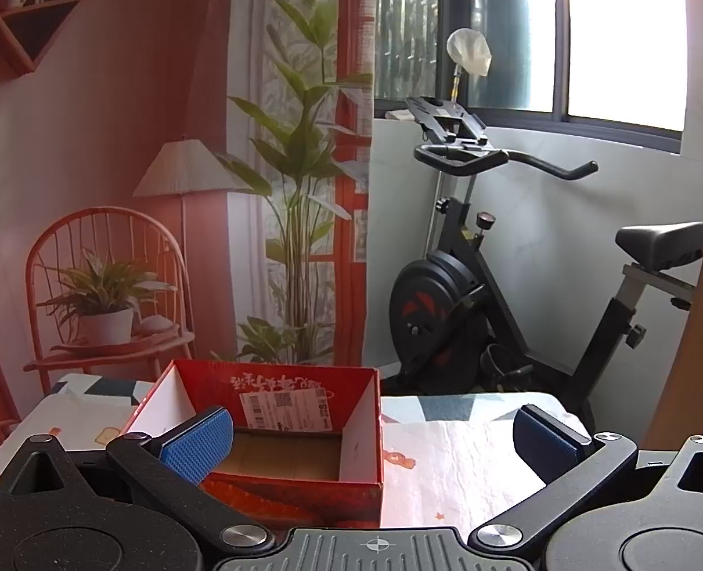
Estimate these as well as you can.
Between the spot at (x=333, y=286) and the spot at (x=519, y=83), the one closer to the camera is the spot at (x=333, y=286).
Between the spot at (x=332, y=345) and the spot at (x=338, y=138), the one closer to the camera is the spot at (x=338, y=138).
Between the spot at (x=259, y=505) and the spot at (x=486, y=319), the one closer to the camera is the spot at (x=259, y=505).
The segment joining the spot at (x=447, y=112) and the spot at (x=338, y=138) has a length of 0.41 m.
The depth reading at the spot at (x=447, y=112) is 1.26 m.
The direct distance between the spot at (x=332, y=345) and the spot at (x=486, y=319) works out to 0.46 m.
